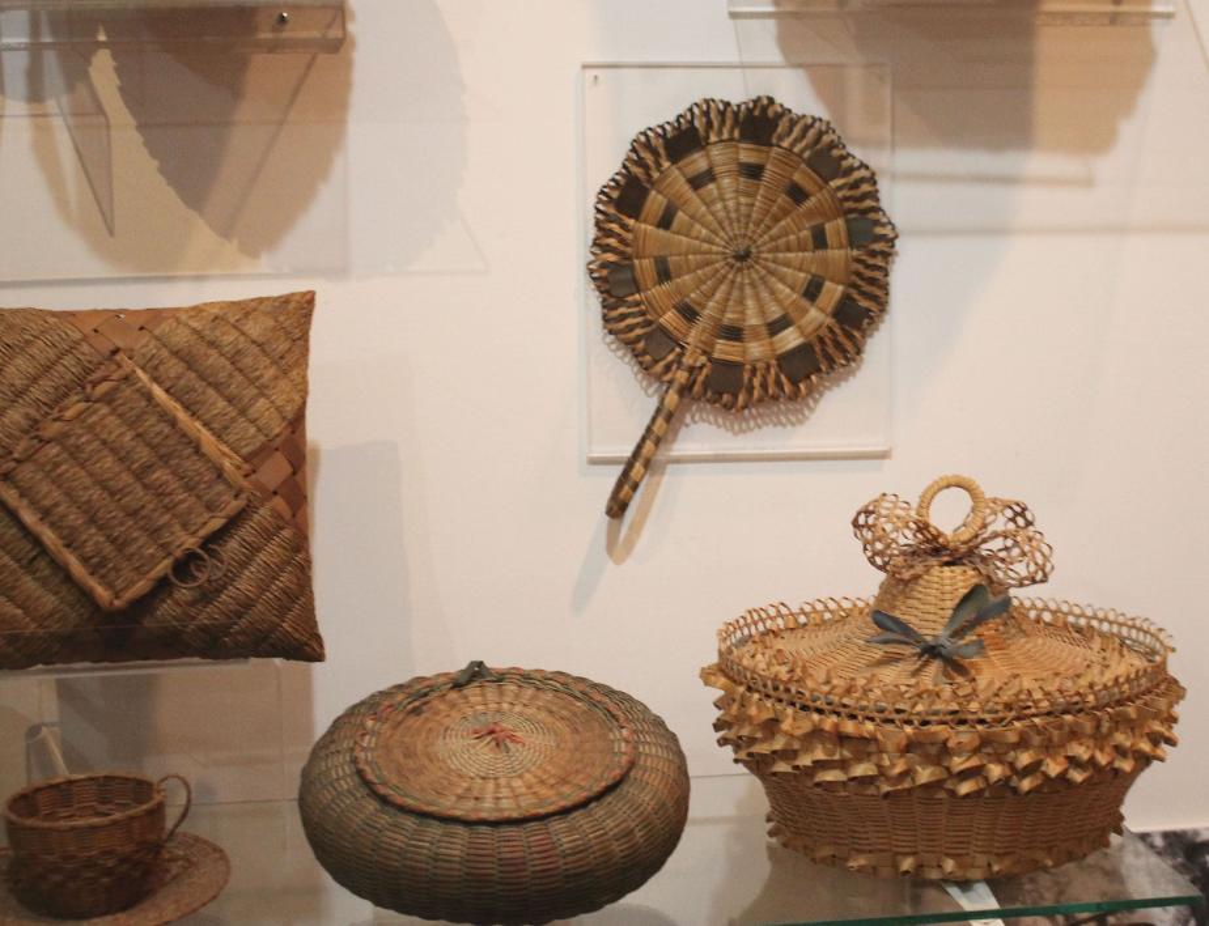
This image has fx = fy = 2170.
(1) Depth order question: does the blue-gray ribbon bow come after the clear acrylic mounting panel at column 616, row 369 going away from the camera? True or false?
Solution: false
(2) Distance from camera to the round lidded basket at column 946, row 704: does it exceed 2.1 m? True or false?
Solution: false
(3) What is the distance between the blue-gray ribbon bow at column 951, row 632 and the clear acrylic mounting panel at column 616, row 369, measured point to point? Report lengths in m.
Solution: 0.31
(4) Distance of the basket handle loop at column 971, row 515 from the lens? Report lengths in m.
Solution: 1.22
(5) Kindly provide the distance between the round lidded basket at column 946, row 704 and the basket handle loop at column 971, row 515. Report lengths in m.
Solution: 0.14
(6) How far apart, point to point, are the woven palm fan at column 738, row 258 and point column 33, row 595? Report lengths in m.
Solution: 0.47
